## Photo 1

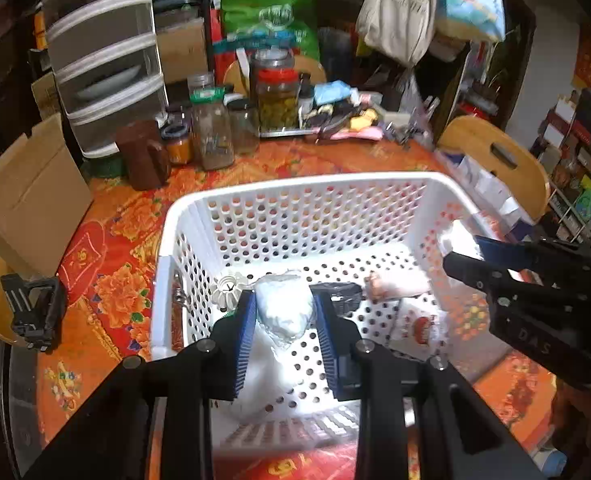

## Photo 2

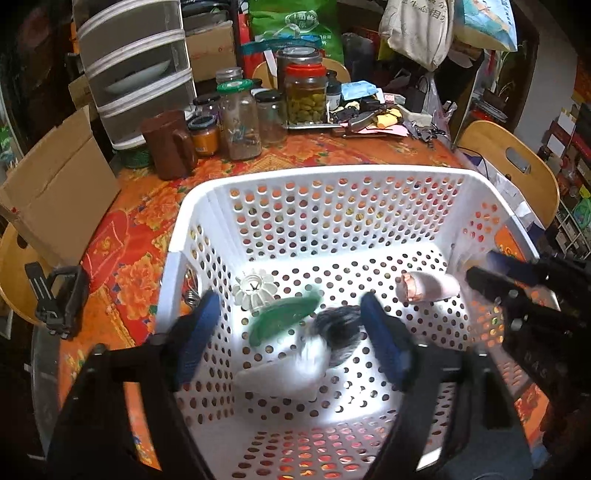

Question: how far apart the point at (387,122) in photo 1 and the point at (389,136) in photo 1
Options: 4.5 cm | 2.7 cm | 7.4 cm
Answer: 4.5 cm

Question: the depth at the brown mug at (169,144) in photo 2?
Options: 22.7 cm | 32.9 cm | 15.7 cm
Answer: 32.9 cm

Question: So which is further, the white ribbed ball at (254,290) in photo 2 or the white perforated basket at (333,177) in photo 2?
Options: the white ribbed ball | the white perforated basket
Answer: the white ribbed ball

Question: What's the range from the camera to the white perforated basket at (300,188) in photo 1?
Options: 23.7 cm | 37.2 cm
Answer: 23.7 cm

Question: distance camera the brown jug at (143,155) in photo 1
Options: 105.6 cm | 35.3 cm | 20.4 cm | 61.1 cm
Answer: 35.3 cm

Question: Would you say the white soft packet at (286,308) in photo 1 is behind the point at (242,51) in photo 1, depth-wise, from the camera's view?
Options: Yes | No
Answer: No

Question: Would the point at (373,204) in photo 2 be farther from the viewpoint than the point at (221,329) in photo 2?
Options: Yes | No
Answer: Yes

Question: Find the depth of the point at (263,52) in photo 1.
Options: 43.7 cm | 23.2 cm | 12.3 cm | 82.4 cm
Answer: 43.7 cm

